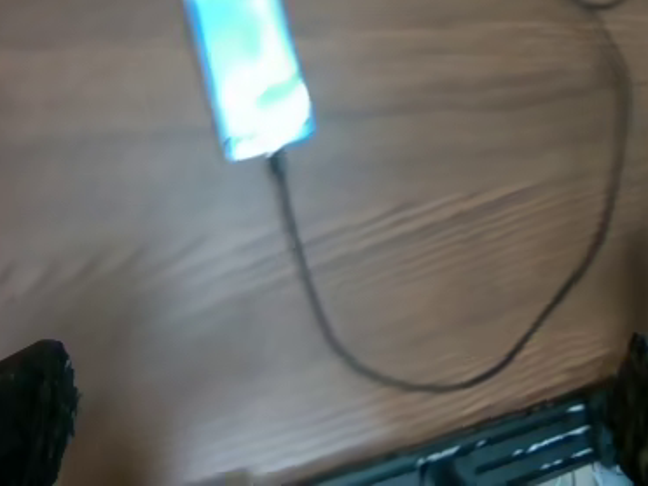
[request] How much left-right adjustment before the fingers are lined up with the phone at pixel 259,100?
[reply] left 7.9cm
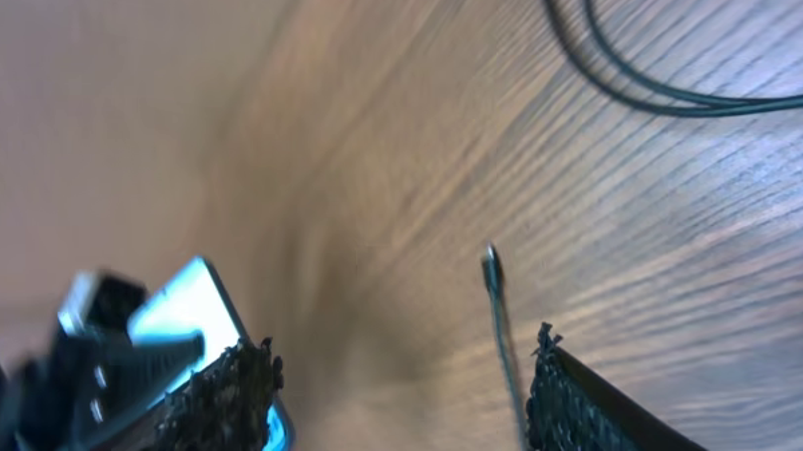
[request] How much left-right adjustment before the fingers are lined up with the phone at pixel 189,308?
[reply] left 14.7cm
